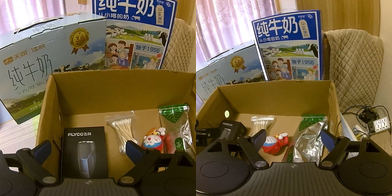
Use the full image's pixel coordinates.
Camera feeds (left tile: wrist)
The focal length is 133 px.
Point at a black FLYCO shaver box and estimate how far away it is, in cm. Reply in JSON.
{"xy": [84, 151], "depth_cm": 22.5}
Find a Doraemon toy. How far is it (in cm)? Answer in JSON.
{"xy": [153, 141], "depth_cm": 23.3}
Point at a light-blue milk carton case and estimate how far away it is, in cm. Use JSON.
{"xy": [42, 68], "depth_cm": 25.1}
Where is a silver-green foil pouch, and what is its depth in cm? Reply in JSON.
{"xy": [176, 128], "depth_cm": 24.8}
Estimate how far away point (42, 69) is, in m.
0.25
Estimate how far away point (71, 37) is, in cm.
23.7
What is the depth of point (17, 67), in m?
0.22
